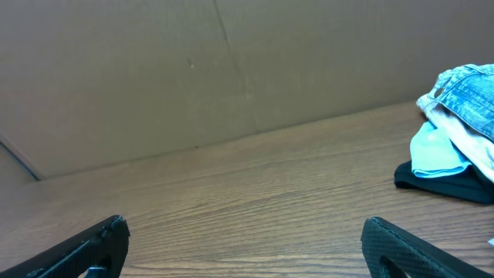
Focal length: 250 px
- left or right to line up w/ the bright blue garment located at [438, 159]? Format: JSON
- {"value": "right"}
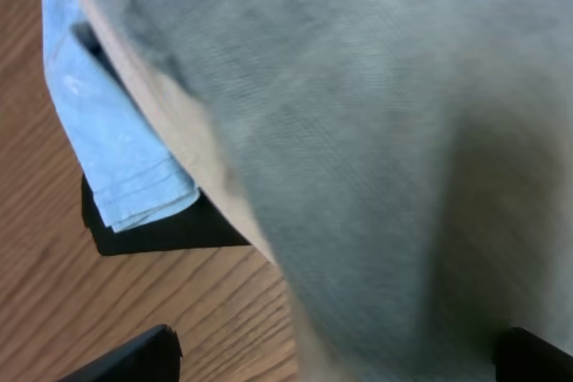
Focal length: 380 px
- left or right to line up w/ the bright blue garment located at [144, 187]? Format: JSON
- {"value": "left"}
